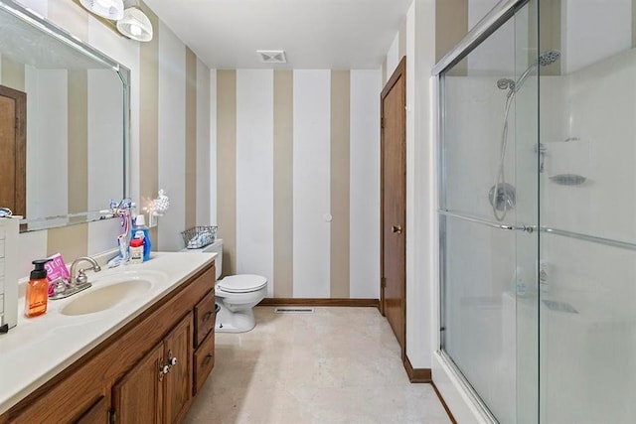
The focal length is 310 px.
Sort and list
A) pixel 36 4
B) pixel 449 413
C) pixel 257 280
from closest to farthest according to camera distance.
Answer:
pixel 36 4 < pixel 449 413 < pixel 257 280

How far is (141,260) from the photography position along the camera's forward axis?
5.55ft

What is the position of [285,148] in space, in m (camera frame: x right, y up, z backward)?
(-0.33, 0.64, -3.15)

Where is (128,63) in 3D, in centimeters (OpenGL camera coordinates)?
(-113, 89, -186)

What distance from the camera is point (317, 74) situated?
10.2 feet

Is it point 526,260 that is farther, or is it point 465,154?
point 465,154

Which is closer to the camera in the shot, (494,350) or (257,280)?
(494,350)

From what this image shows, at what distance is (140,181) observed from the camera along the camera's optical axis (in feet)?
6.57

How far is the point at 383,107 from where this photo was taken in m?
2.92

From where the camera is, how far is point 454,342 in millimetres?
1769

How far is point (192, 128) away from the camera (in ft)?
8.98

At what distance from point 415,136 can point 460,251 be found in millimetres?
748

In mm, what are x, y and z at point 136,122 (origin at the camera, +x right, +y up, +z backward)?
(-1129, 557, -1946)

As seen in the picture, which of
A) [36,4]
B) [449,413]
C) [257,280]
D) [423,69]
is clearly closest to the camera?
[36,4]

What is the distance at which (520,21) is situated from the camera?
132 cm

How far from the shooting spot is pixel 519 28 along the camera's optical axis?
4.37 ft

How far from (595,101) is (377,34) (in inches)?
64.7

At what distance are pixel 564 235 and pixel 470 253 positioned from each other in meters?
0.48

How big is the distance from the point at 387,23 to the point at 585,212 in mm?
1806

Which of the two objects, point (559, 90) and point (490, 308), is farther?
point (490, 308)

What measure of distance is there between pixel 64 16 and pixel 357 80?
234cm

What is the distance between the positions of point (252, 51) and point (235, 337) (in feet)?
7.92

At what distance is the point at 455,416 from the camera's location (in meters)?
1.58
